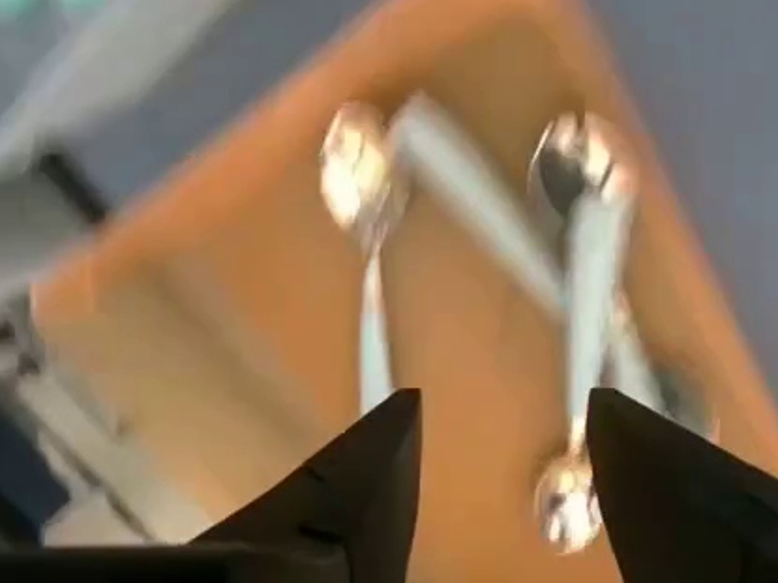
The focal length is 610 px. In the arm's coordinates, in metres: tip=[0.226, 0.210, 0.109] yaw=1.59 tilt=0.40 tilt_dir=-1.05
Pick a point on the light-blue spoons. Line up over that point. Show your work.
Light-blue spoons: pixel (587, 265)
Going straight down, the gripper lands at: (604, 234)
Offset right in the image ≈ -0.003 m
Offset up in the image ≈ -0.011 m
Image right, in the arm's axes = (cos(yaw), sin(yaw)) = (cos(1.59), sin(1.59)) = (-0.019, 1.000)
Image up, in the arm's axes = (-sin(yaw), cos(yaw)) = (-1.000, -0.019)
Move = offset right × image right + offset up × image up = -0.003 × (-0.019, 1.000) + (-0.011) × (-1.000, -0.019) = (0.011, -0.003) m
Goal = tip + move = (0.226, 0.210) + (0.011, -0.003) = (0.237, 0.207) m
Distance to move = √(0.011² + (-0.003)²) = 0.011 m
Lined up before moving (within 0.02 m)? 0.011 < 0.02, so yes
